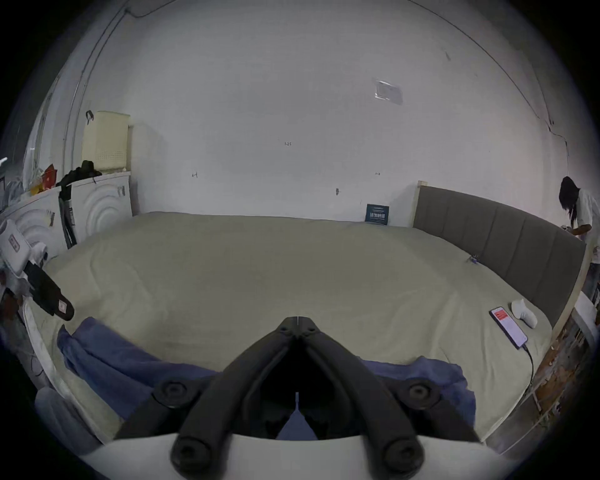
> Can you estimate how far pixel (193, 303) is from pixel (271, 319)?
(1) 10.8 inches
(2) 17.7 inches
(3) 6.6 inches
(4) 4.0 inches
3
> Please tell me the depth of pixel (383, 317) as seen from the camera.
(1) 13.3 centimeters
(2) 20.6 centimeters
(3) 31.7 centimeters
3
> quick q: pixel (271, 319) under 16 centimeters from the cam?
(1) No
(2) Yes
1
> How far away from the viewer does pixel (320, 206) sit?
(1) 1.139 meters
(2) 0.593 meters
1
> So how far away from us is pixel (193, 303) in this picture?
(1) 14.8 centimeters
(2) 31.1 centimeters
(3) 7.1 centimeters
2
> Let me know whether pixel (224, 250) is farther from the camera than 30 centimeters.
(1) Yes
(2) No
1
